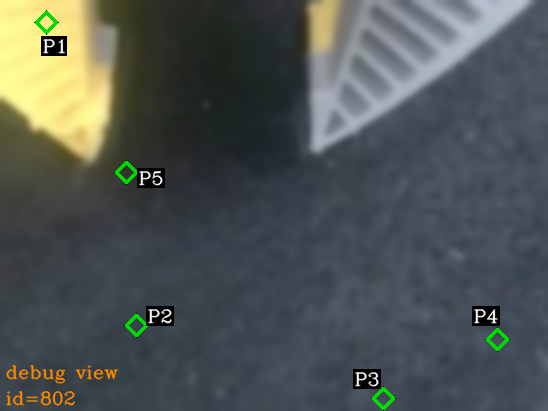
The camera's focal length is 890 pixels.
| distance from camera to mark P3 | 11.9 centimeters |
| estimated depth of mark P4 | 12.3 centimeters |
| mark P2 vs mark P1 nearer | Mark P1 |
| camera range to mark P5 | 12.9 centimeters |
